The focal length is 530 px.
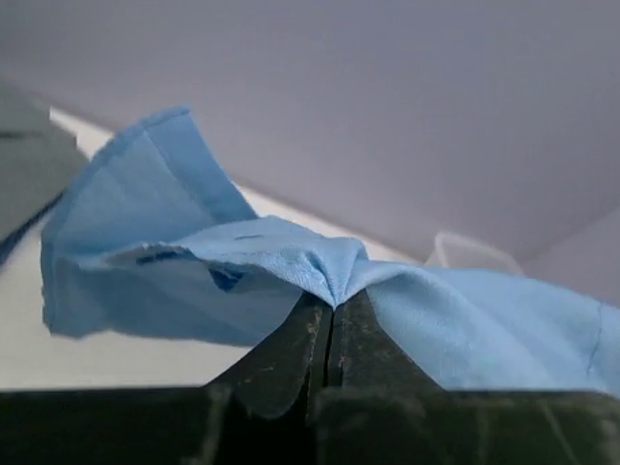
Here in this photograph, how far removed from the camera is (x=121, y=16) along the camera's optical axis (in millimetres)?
633

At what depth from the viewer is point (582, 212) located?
0.960 metres

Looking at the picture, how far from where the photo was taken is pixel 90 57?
0.675 meters

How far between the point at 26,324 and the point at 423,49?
55.4 cm

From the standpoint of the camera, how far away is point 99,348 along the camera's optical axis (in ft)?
1.920

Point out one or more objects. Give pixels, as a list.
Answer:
- cloth [491,318]

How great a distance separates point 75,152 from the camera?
0.609 meters

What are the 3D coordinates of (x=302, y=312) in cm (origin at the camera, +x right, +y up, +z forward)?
(-0.1, -1.7, 11.6)

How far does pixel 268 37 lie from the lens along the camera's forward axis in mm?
657

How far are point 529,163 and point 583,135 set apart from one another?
9.4 cm

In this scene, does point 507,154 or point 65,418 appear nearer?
point 65,418

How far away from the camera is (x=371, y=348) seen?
0.093 meters

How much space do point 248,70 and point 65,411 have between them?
2.292 ft

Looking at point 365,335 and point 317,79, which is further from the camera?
point 317,79

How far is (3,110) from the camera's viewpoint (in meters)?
0.576

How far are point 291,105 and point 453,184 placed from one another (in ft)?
1.038

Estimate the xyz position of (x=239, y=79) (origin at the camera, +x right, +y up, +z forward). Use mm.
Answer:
(-90, 200, 705)

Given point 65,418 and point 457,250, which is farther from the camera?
point 457,250
